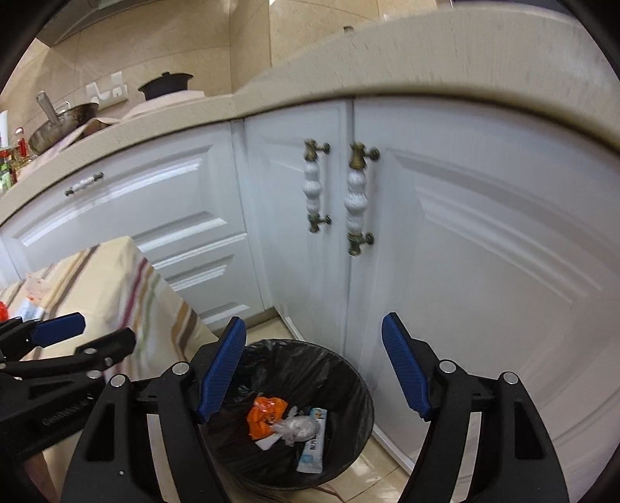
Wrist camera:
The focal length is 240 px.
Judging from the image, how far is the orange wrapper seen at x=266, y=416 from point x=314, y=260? 29.3 cm
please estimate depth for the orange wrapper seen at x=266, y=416 34.9 cm
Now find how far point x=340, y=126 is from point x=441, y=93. 13.0 cm
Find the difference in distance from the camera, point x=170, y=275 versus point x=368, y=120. 39.5 cm
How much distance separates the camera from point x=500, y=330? 14.4 cm
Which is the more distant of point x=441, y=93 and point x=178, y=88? Point x=178, y=88
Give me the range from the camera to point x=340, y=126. 22.9 cm
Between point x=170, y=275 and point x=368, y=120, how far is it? 63.5 cm
